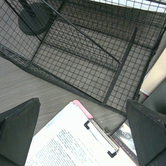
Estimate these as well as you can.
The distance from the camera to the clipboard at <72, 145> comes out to 35 cm.
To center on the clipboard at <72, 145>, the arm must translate left.
